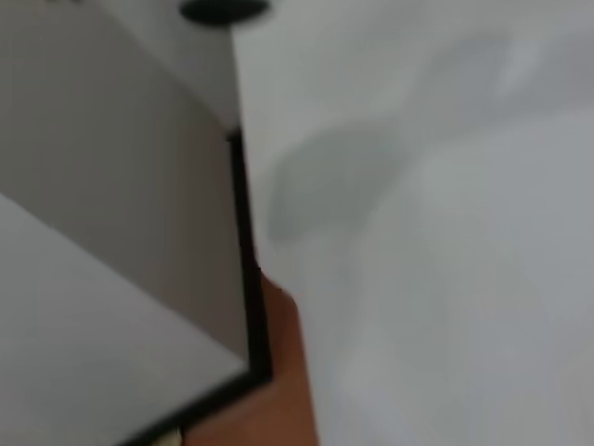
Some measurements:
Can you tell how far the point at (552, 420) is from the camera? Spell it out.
Thirty-three centimetres.
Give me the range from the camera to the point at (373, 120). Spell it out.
Fifty-three centimetres.
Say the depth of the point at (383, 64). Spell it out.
Fifty-six centimetres.
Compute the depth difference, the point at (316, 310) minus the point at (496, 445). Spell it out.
Twelve centimetres.
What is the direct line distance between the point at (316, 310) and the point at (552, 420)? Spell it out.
Sixteen centimetres.
